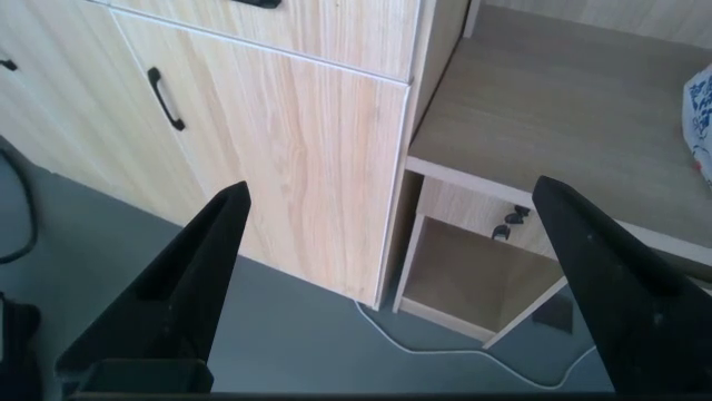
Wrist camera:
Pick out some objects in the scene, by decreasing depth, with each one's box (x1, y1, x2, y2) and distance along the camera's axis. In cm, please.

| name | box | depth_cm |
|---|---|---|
| black cable | [0, 149, 38, 264] | 138.3 |
| black object | [532, 294, 573, 334] | 111.5 |
| light wood cabinet | [0, 0, 207, 224] | 67.2 |
| black object | [147, 67, 186, 131] | 58.8 |
| light wood cabinet | [116, 13, 407, 303] | 58.6 |
| white blue plastic bag | [682, 65, 712, 187] | 51.8 |
| black object | [533, 177, 712, 394] | 7.8 |

